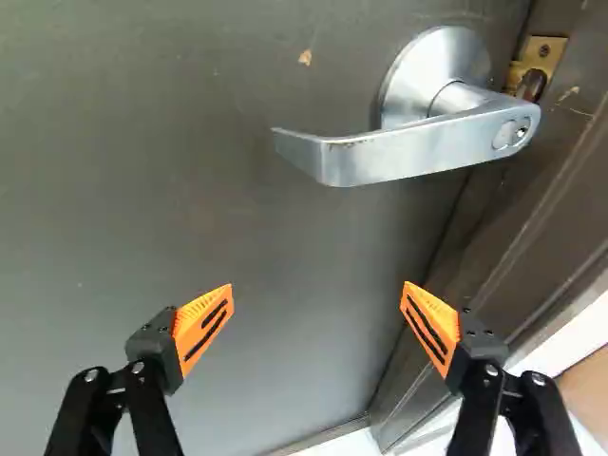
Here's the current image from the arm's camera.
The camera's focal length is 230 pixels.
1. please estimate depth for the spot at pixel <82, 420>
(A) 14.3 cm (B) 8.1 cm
B
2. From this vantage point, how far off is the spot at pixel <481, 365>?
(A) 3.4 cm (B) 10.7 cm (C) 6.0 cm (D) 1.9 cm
B
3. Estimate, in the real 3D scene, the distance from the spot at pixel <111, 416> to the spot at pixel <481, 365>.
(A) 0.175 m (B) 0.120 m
A
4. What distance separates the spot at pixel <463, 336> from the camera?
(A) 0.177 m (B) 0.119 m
B
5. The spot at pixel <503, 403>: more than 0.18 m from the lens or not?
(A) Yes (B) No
B
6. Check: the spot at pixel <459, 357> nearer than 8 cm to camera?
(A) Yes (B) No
B
